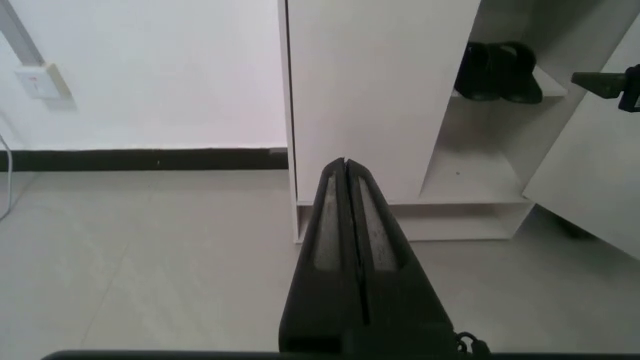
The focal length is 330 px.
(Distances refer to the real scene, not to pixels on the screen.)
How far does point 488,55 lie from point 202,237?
619 mm

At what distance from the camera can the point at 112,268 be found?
0.611 m

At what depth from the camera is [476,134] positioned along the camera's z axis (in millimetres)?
692

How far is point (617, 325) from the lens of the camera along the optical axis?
0.560 meters

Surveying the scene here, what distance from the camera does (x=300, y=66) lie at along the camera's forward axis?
1.321ft

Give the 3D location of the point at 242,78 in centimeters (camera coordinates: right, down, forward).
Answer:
(-14.7, -21.0, 64.9)

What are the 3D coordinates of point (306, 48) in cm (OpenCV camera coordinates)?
(-1.2, -16.1, 38.8)

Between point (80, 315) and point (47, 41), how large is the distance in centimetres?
49.8

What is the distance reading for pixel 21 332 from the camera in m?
0.533

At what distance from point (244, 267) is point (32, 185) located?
55.6cm

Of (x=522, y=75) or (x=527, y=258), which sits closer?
(x=522, y=75)

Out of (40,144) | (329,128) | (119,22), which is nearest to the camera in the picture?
(329,128)

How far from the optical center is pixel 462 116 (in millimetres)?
709

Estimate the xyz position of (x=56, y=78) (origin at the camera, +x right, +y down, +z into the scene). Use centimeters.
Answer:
(-50.5, -20.5, 62.7)

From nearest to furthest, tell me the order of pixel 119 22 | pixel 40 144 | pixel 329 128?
pixel 329 128 → pixel 119 22 → pixel 40 144

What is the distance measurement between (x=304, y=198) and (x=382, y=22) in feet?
0.977

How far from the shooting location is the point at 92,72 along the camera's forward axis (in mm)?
631

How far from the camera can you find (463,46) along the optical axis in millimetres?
394

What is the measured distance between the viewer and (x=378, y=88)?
1.407 feet

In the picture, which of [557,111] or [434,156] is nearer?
[557,111]

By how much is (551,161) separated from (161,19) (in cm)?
71.1

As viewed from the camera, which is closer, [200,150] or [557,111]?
[557,111]

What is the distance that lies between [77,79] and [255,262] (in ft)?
1.656
